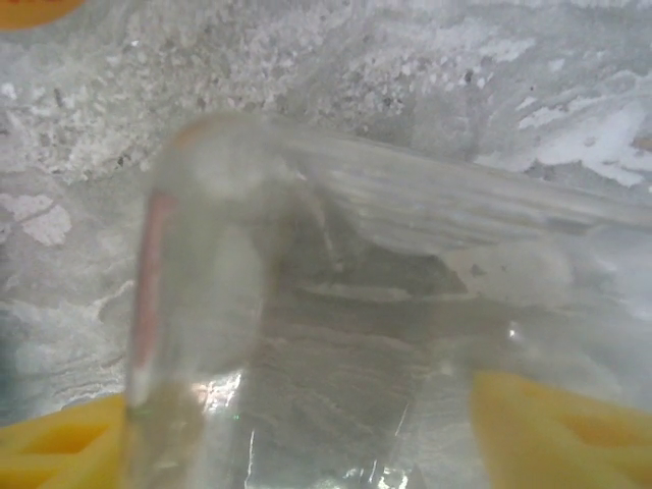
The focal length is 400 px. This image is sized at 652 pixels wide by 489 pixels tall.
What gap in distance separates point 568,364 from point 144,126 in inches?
4.53

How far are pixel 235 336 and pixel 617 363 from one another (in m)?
0.095

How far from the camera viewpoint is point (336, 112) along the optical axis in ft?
0.275

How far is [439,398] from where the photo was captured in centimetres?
10.2

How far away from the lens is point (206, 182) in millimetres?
88

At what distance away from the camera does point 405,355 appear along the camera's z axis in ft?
0.325

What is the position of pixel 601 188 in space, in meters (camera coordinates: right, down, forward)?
(0.060, -0.012, 0.086)

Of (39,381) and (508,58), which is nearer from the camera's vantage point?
(508,58)

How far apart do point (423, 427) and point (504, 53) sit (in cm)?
9.1

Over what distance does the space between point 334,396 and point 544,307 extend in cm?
5.6

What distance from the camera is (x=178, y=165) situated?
88mm

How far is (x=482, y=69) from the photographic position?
0.081 m

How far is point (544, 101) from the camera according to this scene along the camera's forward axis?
8.2 cm

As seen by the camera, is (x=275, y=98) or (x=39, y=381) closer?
(x=275, y=98)

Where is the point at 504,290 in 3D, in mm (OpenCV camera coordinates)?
(42, 11, 94)

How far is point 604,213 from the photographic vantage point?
88 millimetres

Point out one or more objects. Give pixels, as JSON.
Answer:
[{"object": "crumpled clear plastic bottle", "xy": [336, 265]}]
